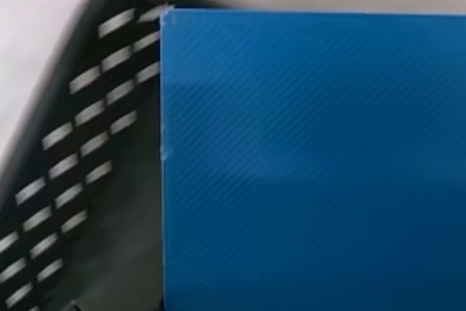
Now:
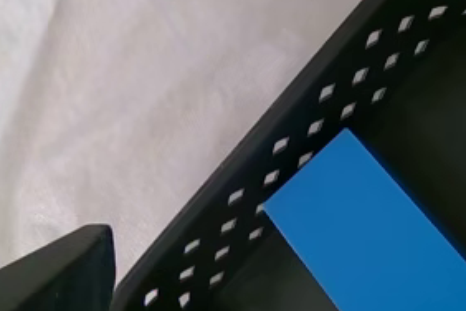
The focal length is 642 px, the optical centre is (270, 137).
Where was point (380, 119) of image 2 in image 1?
[139, 143]
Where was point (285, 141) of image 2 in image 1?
[31, 187]
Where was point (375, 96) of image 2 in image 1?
[123, 125]
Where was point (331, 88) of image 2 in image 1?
[59, 132]
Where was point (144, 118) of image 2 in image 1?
out of view
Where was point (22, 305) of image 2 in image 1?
on the gripper
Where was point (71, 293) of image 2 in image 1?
on the gripper
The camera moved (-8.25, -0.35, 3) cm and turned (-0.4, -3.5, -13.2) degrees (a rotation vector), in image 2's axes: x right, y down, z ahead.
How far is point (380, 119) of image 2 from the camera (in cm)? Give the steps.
Match in image 1: (139, 143)
Lens distortion: small
With the camera's turn undone = (139, 143) rotated by (0.4, 3.5, 13.2) degrees = (182, 113)
Disparity in x = 182 − 380 = -198 px
Pixels from centre = 182 − 270 = -88 px
Depth = (focal length × move right − pixels from centre × move ahead) / disparity = (642 × (-8.25) − (-88) × 3) / (-198) = (-5296.5 − (-264)) / (-198) = -5032.5 / (-198) = 25.4 cm
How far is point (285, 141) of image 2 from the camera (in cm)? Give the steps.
Match in image 1: (31, 187)
Lens distortion: small
With the camera's turn undone = (31, 187) rotated by (0.4, 3.5, 13.2) degrees = (70, 131)
Disparity in x = 70 − 285 = -215 px
Pixels from centre = 70 − 270 = -200 px
Depth = (focal length × move right − pixels from centre × move ahead) / disparity = (642 × (-8.25) − (-200) × 3) / (-215) = (-5296.5 − (-600)) / (-215) = -4696.5 / (-215) = 21.8 cm
